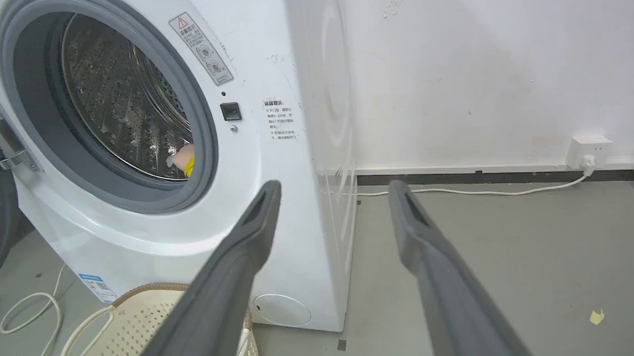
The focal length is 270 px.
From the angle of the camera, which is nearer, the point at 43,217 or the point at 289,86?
the point at 289,86

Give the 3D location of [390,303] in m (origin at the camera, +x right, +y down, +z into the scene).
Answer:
(0.170, 0.292, 0.604)

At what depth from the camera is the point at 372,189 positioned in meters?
0.950

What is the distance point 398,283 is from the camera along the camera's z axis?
2.113 feet

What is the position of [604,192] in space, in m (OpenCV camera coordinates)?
(0.890, 0.044, 0.772)

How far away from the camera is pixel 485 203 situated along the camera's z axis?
0.814 m

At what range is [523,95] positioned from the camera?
0.715 metres

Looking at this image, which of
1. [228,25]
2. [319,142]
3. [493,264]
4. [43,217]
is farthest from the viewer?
[493,264]

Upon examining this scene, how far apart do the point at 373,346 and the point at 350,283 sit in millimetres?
164

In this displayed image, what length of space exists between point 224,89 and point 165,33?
8.5 centimetres

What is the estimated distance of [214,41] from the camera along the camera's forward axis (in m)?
0.313

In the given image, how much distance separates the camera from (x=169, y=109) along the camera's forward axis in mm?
621

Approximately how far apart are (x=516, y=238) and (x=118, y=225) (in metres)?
0.937

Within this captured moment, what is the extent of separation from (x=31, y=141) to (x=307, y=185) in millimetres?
492

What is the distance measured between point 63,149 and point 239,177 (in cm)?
34.5

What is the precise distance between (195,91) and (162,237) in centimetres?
30.3

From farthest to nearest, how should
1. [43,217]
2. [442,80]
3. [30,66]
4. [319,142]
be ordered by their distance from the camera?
[442,80] → [43,217] → [30,66] → [319,142]

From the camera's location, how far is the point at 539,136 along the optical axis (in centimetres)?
75.0

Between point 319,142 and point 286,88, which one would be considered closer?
point 286,88

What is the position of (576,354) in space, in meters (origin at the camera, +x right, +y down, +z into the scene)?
(0.491, 0.333, 0.450)

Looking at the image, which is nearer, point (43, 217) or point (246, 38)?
point (246, 38)

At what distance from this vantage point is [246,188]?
0.410 meters

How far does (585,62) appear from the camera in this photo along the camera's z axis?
65.2 cm
